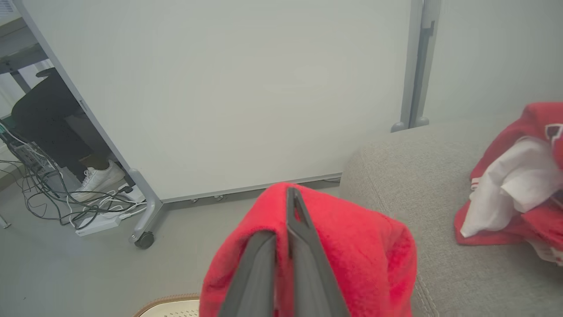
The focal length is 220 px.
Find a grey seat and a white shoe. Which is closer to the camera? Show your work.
Grey seat: at (405, 176), depth ≈ 31.7 cm
White shoe: at (100, 178), depth ≈ 124.7 cm
Comparison: 31.7 < 124.7
Answer: grey seat
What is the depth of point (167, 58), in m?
0.58
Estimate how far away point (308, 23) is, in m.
0.54
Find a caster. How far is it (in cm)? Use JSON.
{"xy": [145, 241], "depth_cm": 79.7}
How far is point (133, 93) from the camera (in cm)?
64.1
